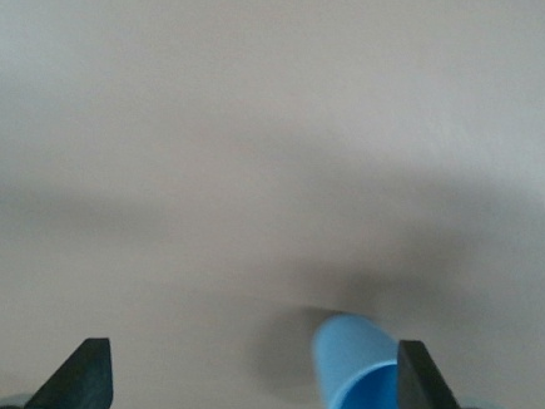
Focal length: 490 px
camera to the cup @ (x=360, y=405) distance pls 35.1 cm
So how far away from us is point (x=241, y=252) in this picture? 37.9 cm
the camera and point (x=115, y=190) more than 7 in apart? yes
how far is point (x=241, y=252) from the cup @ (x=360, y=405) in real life 14.0 cm
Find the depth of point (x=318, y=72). 36.1 cm
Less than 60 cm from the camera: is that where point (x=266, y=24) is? yes
